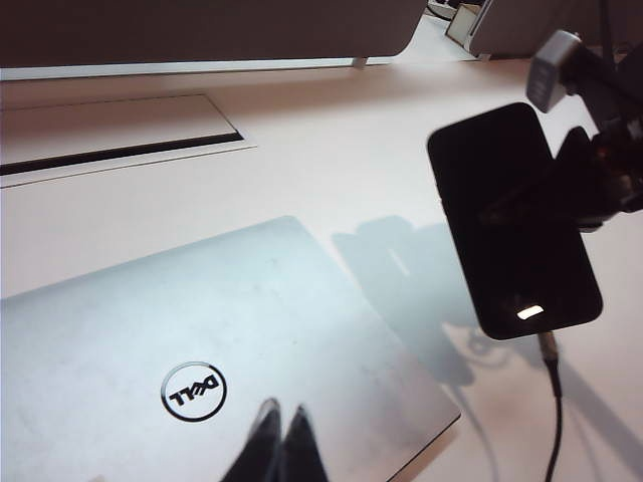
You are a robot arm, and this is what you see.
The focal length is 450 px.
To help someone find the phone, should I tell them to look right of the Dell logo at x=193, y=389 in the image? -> Yes
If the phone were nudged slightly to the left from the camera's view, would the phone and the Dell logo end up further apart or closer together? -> Closer together
